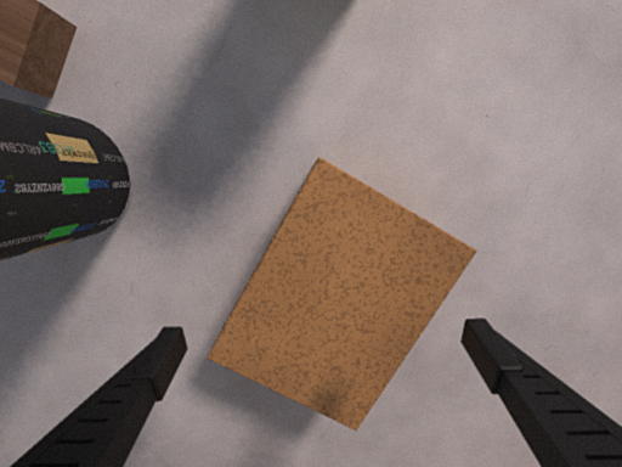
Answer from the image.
The surface at (12, 191) vs the box at pixel (339, 296), which is nearer the lens? Reply in plain English.

The surface at (12, 191) is nearer.

The surface at (211, 172) vs the surface at (252, 297), which is nearer the lens? Reply in plain English.

The surface at (252, 297) is nearer.

The surface at (71, 40) vs the surface at (68, 307), which is nearer the lens? Reply in plain English.

The surface at (71, 40) is nearer.

If I'm looking through this camera, how far away is the surface at (80, 80) in inches? No need to be exact. Reply in plain English.

7 in or so.

Taking depth into account, what's the distance between the surface at (71, 40) and the box at pixel (339, 296) in inches? No need to be exact. Reply in plain English.

~8 in

Please give distance of the surface at (80, 80) from the surface at (507, 187). Report lengths in inches. No need to be exact. Reply in plain English.

I'd say 10 in.

Please compute the straight-line distance between the surface at (12, 191) and the surface at (68, 307). Report lengths in inches. No need to be exact. Reply in plain English.

I'd say 5 in.

Distance, the surface at (252, 297) to the surface at (211, 172) in inches? No need to be exact. Reply in plain English.

Around 3 in, point to point.

